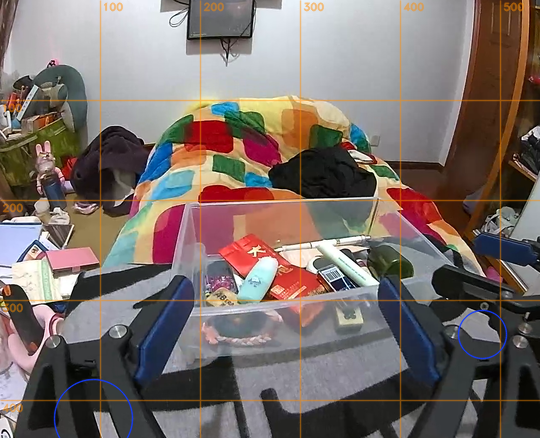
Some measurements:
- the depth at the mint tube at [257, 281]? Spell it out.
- Nine inches.
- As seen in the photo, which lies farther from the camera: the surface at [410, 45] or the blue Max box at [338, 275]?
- The surface at [410, 45].
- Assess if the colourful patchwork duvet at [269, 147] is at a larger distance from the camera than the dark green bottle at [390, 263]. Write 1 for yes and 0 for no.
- 1
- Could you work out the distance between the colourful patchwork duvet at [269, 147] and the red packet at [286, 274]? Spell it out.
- Twenty-six inches.
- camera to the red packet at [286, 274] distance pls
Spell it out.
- Eleven inches.
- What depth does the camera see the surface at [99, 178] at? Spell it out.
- Thirty inches.
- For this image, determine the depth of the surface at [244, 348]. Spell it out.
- Eight inches.
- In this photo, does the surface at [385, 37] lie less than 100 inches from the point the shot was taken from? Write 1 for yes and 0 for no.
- 1
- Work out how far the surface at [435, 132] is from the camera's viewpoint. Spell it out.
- Seventy-seven inches.
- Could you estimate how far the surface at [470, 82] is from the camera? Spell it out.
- Fifty-nine inches.
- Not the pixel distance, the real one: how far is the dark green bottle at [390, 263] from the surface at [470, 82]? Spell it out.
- Ninety-four inches.
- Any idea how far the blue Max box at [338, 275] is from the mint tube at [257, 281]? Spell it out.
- Three inches.
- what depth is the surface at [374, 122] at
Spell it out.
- Seventy-two inches.
